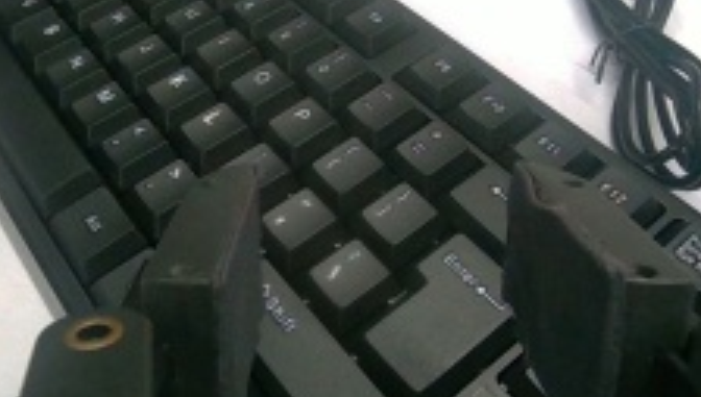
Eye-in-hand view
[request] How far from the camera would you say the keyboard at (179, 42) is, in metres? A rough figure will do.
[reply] 0.20 meters.
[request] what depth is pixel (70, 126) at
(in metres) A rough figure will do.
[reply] 0.19 meters, roughly.
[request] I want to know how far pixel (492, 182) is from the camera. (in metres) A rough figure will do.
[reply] Maybe 0.16 meters.
